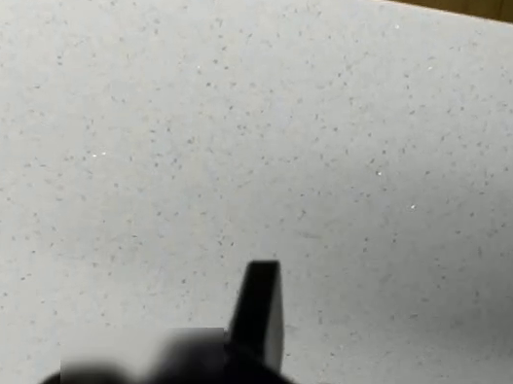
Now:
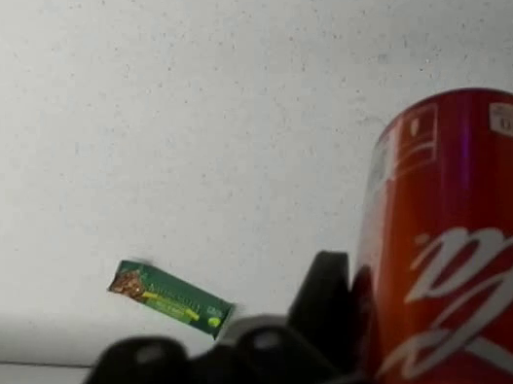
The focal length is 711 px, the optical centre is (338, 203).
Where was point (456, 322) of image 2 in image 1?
moved
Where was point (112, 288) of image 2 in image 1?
out of view
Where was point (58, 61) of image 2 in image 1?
out of view
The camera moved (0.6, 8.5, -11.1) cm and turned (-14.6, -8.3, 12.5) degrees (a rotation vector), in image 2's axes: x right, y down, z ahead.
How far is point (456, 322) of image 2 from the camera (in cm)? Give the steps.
Same point in image 1: it moved, so can't triangulate
Depth by eye ≈ 13.0 cm
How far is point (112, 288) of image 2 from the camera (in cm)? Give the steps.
Same point in image 1: out of view, so can't triangulate
Depth by eye ≈ 78.3 cm
